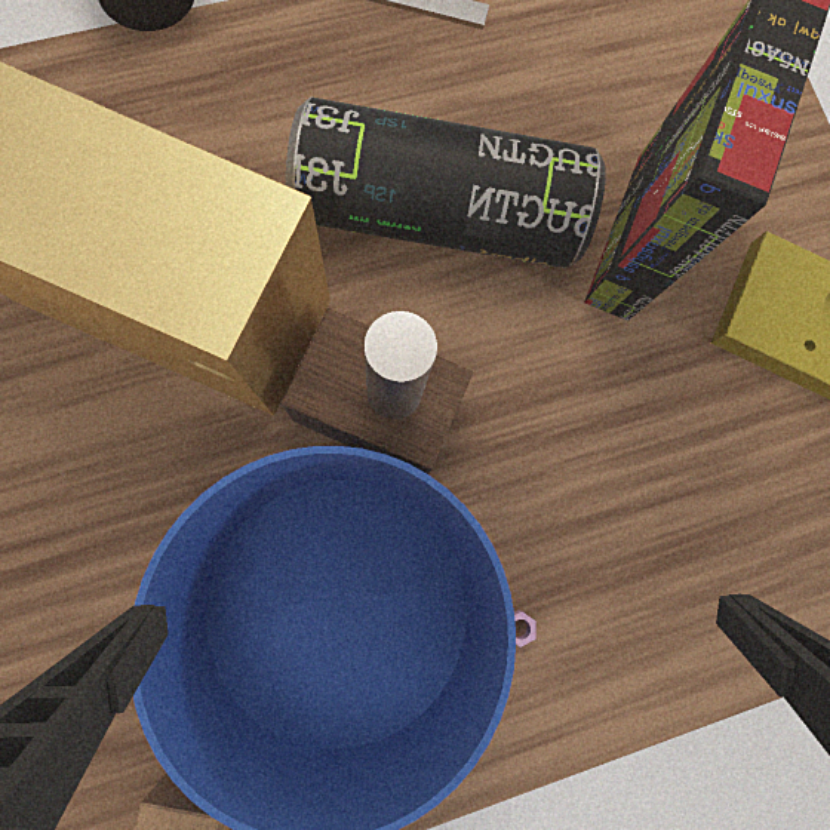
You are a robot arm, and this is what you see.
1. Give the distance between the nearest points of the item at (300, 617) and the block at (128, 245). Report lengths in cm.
about 3.0cm
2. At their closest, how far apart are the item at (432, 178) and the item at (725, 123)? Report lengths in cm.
about 1.2cm
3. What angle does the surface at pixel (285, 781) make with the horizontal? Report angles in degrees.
about 88°
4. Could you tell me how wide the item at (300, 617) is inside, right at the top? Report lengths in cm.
about 11.7cm
